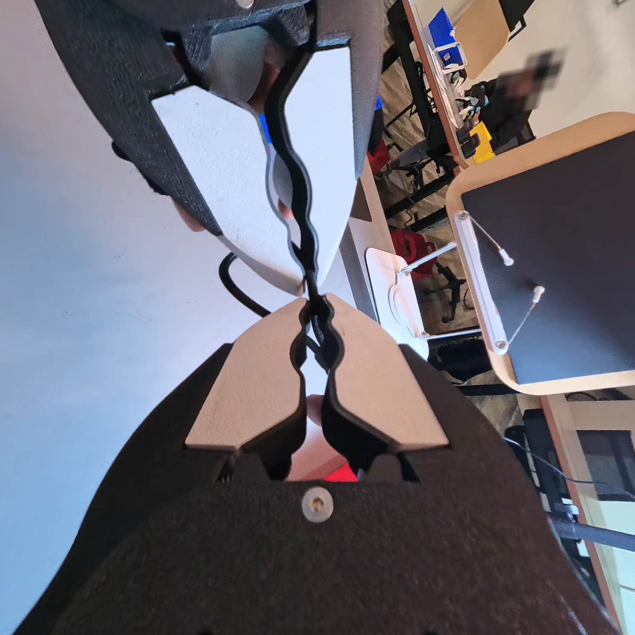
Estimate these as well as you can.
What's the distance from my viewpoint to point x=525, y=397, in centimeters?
Around 403.2 cm
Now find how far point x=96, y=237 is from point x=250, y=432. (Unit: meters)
Around 0.229 m
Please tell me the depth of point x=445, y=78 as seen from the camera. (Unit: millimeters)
Around 1741 mm
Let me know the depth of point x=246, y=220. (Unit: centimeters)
Around 10.0 cm
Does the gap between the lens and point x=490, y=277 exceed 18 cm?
Yes
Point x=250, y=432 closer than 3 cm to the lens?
No
